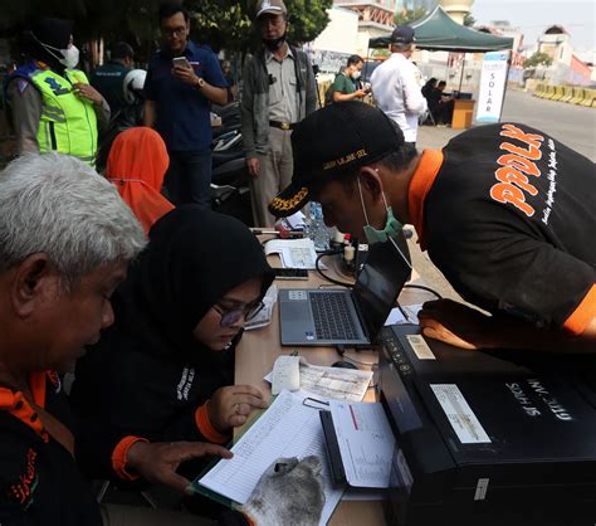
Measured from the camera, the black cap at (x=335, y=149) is 1.57 m away.
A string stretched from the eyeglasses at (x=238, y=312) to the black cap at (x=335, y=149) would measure 0.40 m.
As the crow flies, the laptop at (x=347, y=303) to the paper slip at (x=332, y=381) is 0.40 m.
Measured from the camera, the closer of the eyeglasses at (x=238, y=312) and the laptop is the eyeglasses.
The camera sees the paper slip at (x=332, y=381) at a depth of 1.64 m.
